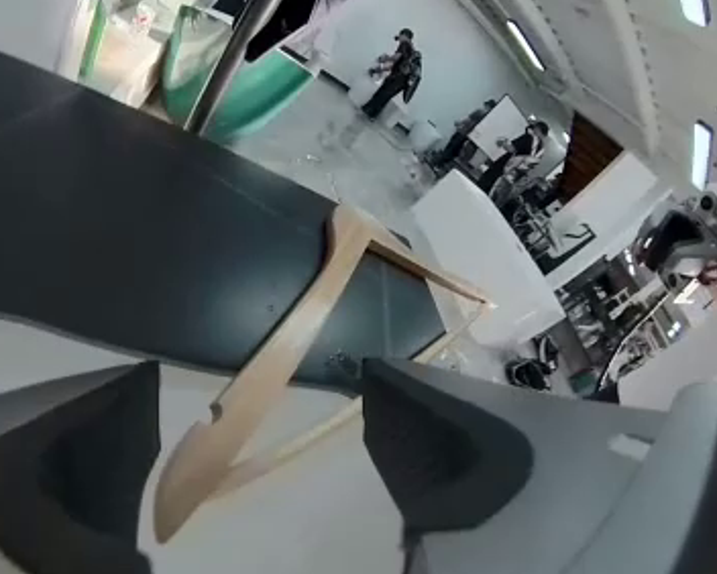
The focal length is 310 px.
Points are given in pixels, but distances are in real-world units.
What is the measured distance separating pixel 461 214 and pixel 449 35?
3.27 meters

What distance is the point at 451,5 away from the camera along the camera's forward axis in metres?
3.40

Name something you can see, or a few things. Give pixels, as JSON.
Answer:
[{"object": "pale tan wooden clothes hanger", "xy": [249, 383]}]

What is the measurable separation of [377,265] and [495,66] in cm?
574.1

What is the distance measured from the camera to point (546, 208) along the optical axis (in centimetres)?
474.3

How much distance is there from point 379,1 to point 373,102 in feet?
4.76

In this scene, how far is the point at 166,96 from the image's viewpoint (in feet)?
3.40

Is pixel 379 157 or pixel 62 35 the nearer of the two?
pixel 62 35

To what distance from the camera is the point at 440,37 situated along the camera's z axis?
3770 mm

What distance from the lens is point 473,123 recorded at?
14.184ft

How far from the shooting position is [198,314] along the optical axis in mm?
136

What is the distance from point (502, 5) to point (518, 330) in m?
4.13

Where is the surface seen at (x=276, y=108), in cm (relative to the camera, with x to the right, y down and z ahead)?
(-33.2, -78.7, 117.9)

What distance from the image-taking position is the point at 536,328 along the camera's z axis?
252.2 centimetres

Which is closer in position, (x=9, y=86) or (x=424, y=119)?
(x=9, y=86)

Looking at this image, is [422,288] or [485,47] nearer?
[422,288]

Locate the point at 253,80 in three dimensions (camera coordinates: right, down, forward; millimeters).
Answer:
(-370, -804, 974)

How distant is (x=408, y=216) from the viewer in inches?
111.27
